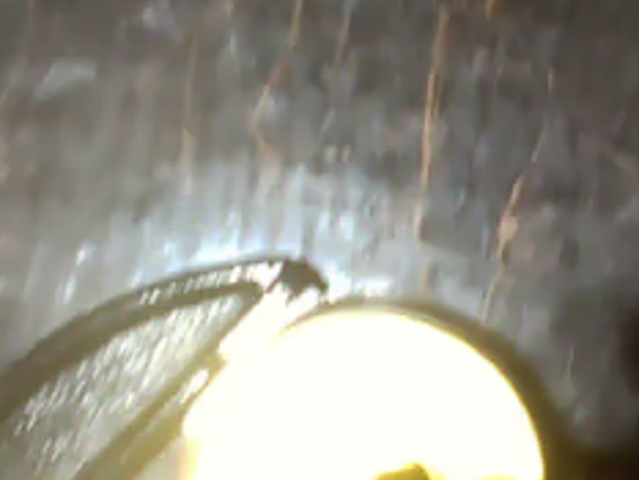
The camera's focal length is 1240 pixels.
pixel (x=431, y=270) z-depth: 338 mm
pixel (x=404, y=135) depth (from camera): 341 mm
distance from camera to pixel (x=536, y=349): 333 mm
